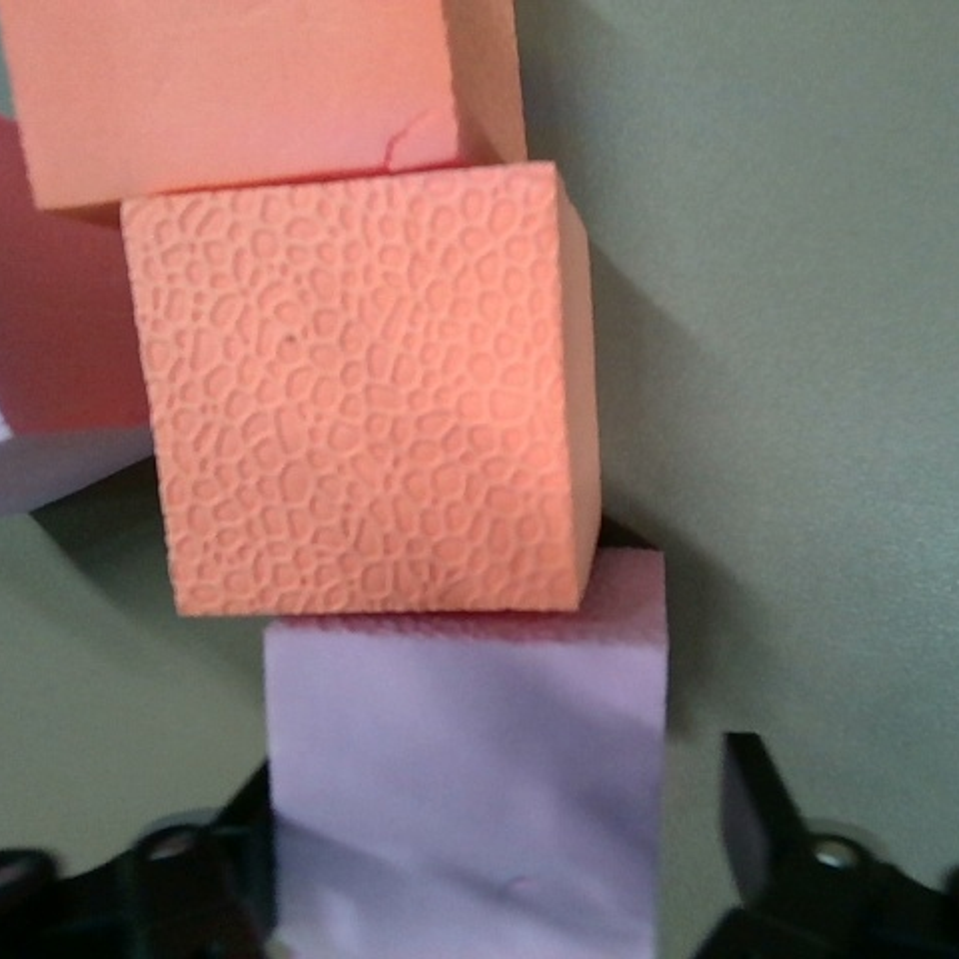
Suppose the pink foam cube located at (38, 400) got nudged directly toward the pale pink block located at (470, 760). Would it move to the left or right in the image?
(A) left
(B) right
(B) right
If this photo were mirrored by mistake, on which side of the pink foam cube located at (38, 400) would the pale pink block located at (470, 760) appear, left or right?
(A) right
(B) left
(B) left
